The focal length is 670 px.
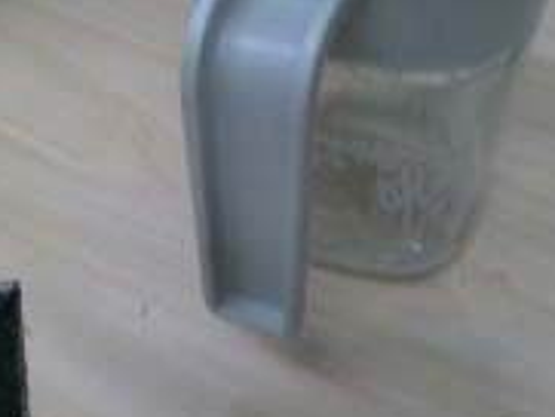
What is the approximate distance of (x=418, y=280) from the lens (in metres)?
0.181

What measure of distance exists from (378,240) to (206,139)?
6.7 cm

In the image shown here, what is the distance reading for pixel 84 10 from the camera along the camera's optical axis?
11.04 inches

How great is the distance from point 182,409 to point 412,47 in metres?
0.096

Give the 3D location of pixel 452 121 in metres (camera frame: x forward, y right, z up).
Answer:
(0.146, 0.037, 0.018)

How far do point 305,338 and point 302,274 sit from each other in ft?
0.134

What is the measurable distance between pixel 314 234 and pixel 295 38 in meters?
0.071

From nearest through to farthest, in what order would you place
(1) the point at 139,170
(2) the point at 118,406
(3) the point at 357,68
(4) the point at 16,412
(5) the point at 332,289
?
(4) the point at 16,412 < (3) the point at 357,68 < (2) the point at 118,406 < (5) the point at 332,289 < (1) the point at 139,170

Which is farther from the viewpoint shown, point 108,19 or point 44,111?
point 108,19

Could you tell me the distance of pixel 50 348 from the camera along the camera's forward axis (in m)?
0.169

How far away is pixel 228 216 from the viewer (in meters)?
0.131

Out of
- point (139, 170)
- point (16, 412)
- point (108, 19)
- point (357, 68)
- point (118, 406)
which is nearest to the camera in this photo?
point (16, 412)

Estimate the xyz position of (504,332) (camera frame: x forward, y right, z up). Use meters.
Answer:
(0.169, 0.057, -0.031)

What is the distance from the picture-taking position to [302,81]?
0.110 meters

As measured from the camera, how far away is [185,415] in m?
0.155

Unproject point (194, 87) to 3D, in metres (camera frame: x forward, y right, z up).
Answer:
(0.113, -0.014, 0.020)

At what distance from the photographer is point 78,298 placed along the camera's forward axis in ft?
0.589

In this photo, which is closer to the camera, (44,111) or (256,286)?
(256,286)

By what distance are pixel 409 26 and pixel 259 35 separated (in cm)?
3.1

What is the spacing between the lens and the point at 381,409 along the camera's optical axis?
0.509 feet

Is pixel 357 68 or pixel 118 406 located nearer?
pixel 357 68

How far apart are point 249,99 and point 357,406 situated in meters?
0.081

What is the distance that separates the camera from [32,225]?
199 mm
